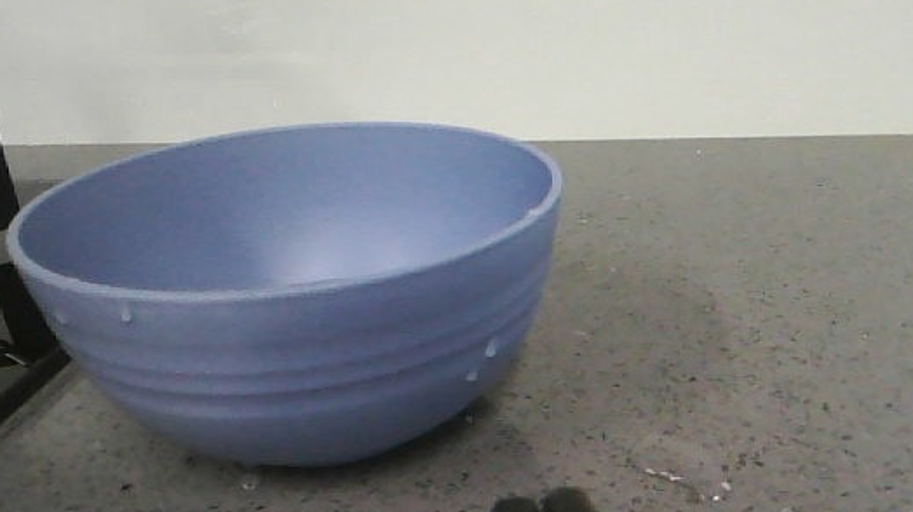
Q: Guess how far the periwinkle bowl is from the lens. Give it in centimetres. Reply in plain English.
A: Somewhere near 17.8 centimeters.
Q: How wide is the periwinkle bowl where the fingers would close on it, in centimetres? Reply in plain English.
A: Probably around 12.0 centimeters.
